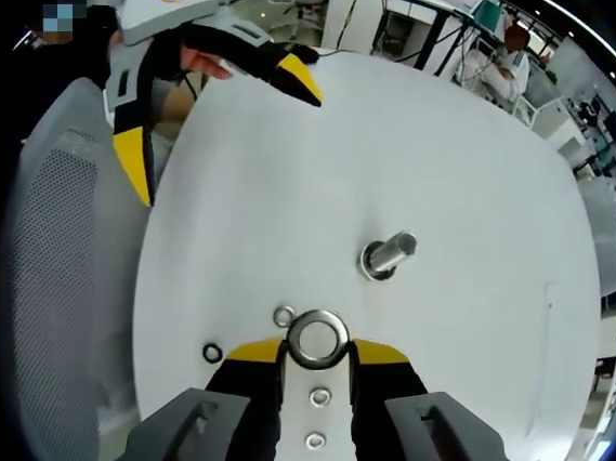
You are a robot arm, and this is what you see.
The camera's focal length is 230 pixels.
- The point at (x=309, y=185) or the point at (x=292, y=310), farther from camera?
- The point at (x=309, y=185)
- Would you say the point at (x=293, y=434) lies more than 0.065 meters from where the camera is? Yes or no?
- Yes
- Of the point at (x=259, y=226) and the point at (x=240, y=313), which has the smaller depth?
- The point at (x=240, y=313)
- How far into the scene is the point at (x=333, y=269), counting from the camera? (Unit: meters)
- Roughly 0.200 meters
